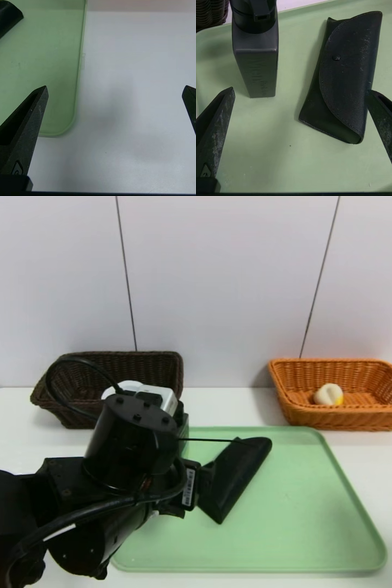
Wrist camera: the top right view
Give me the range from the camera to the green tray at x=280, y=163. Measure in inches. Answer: Approximately 7.7 in
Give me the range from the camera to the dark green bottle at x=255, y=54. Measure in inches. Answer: Approximately 5.0 in
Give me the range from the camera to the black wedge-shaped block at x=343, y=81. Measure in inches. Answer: Approximately 7.6 in
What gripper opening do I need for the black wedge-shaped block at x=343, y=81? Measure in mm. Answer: Approximately 66 mm
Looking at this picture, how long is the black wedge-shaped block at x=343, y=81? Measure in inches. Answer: Approximately 6.0 in
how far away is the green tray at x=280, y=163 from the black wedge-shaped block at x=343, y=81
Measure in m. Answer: Approximately 0.115 m
